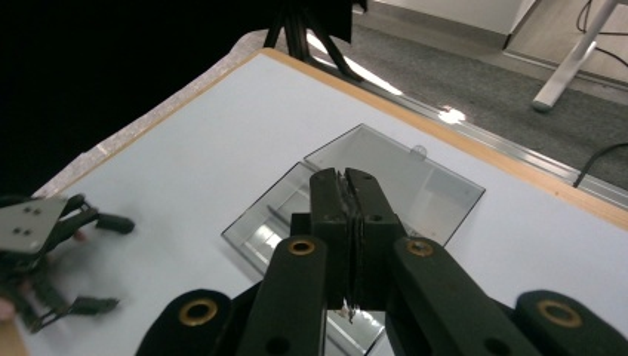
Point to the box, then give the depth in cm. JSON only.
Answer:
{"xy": [255, 226], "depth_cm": 37.9}

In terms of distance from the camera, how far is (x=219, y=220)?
1.321 feet

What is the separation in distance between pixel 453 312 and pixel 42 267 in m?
0.402

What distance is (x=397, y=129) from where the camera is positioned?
45.8 centimetres

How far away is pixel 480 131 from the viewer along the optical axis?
49.08 inches

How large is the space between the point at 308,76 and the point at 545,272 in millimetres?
424

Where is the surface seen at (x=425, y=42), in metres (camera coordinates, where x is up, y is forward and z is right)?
(0.691, 1.637, 0.574)

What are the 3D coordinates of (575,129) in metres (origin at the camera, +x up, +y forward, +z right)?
(0.184, 1.231, 1.010)

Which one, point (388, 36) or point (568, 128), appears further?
point (388, 36)

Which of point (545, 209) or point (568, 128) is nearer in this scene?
point (545, 209)

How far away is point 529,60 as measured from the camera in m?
1.457

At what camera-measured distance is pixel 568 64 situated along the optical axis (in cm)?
134.4

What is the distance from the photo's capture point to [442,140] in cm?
43.9

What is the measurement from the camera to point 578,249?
0.333 meters

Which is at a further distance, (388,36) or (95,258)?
(388,36)

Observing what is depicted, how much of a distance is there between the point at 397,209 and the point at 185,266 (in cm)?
25.5

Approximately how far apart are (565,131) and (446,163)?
3.796ft

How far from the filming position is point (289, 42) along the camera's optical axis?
150.5 cm
